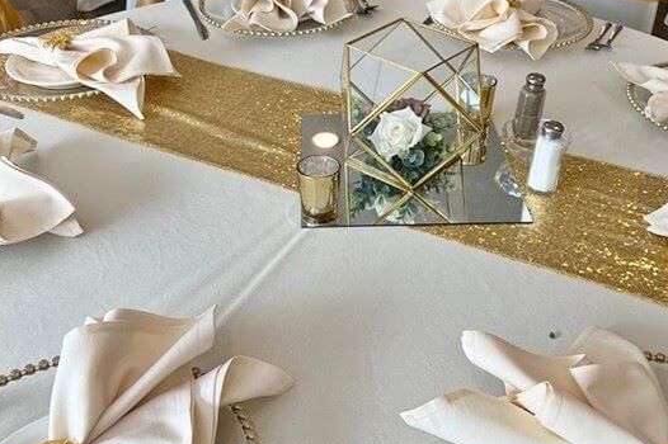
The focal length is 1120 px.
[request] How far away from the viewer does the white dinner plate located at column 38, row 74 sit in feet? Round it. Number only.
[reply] 6
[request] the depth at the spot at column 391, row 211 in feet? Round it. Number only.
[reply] 5
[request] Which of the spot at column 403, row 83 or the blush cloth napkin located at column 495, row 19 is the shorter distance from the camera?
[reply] spot at column 403, row 83
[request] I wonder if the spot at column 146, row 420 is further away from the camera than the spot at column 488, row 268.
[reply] no
